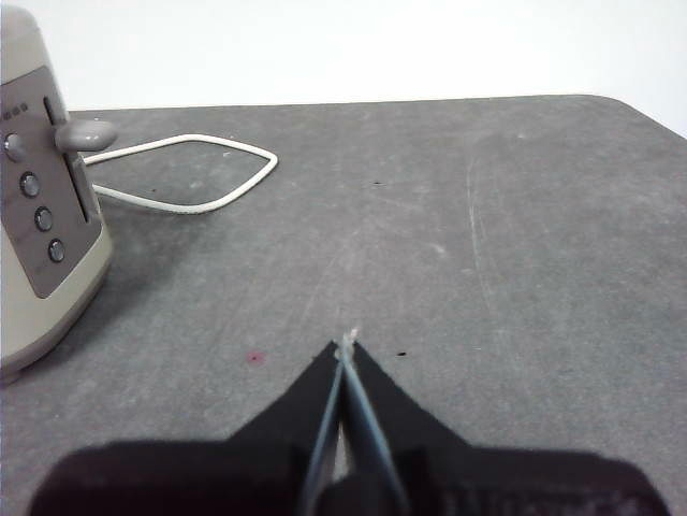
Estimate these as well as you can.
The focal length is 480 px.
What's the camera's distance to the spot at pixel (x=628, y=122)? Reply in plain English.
Seen from the camera, the spot at pixel (x=628, y=122) lies at a depth of 61.6 cm.
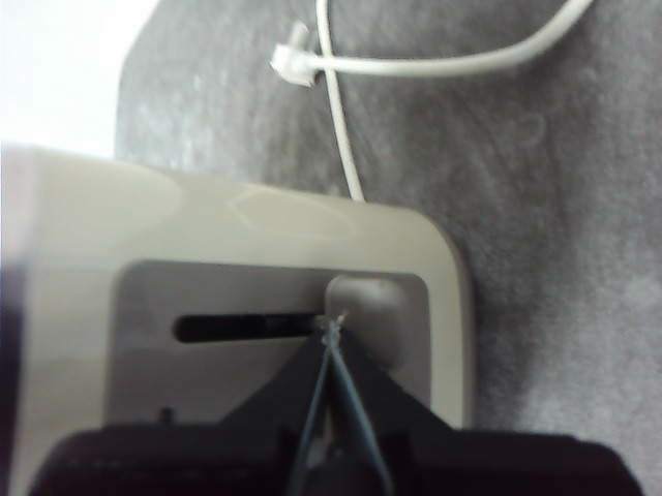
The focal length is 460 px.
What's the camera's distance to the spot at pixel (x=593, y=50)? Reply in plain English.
Seen from the camera, the spot at pixel (x=593, y=50) lies at a depth of 17.2 cm.
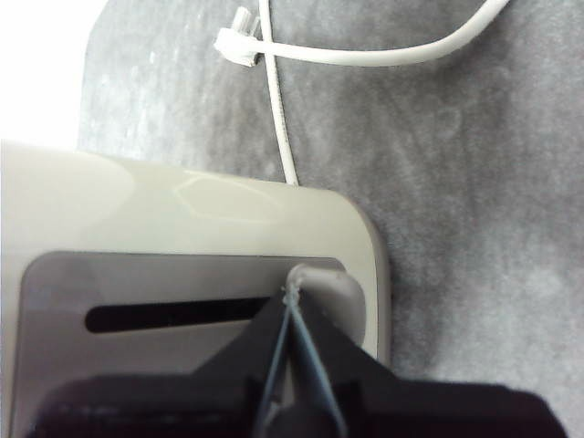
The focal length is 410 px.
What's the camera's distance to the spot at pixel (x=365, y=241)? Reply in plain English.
Seen from the camera, the spot at pixel (x=365, y=241) lies at a depth of 17.8 cm.
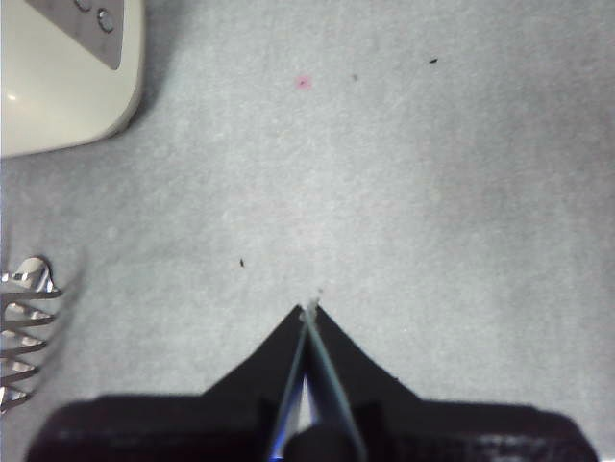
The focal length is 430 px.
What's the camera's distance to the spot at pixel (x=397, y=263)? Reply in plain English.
Seen from the camera, the spot at pixel (x=397, y=263) lies at a depth of 26.9 cm.
